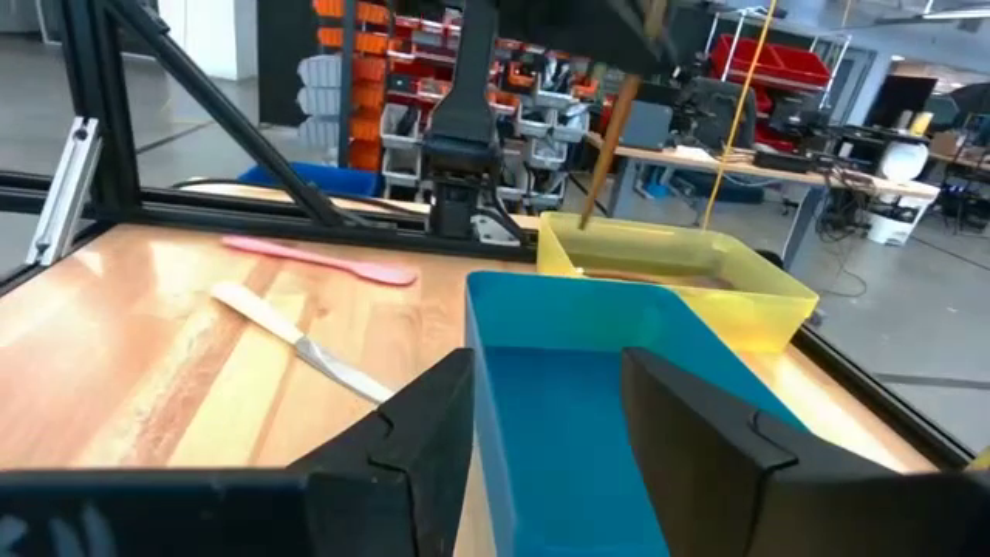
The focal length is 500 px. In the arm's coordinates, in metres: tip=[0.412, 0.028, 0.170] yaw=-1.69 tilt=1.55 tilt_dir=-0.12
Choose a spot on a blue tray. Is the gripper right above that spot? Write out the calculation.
Blue tray: at (551, 330)
Going straight down, the gripper lands: below the image
Error right in the image ~ 0.051 m
Error up in the image ~ 0.288 m
Image right, in the arm's axes = (cos(yaw), sin(yaw)) = (cos(-1.69), sin(-1.69)) = (-0.119, -0.993)
Image up, in the arm's axes = (-sin(yaw), cos(yaw)) = (0.993, -0.119)
Move = error right * image right + error up * image up = 0.051 * (-0.119, -0.993) + 0.288 * (0.993, -0.119) = (0.280, -0.085) m
Goal = tip + move = (0.412, 0.028) + (0.280, -0.085) = (0.692, -0.057) m
Length of the move = sqrt(0.280**2 + (-0.085)**2) = 0.293 m
Lined up (within 0.02 m)? 0.293 >= 0.02, so no
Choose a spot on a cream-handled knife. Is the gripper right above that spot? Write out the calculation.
Cream-handled knife: at (232, 293)
Going straight down, the gripper lands: below the image
Error right in the image ~ -0.223 m
Error up in the image ~ 0.296 m
Image right, in the arm's axes = (cos(yaw), sin(yaw)) = (cos(-1.69), sin(-1.69)) = (-0.119, -0.993)
Image up, in the arm's axes = (-sin(yaw), cos(yaw)) = (0.993, -0.119)
Move = error right * image right + error up * image up = -0.223 * (-0.119, -0.993) + 0.296 * (0.993, -0.119) = (0.320, 0.186) m
Goal = tip + move = (0.412, 0.028) + (0.320, 0.186) = (0.732, 0.214) m
Length of the move = sqrt(0.320**2 + 0.186**2) = 0.370 m
Lined up (within 0.02 m)? 0.370 >= 0.02, so no
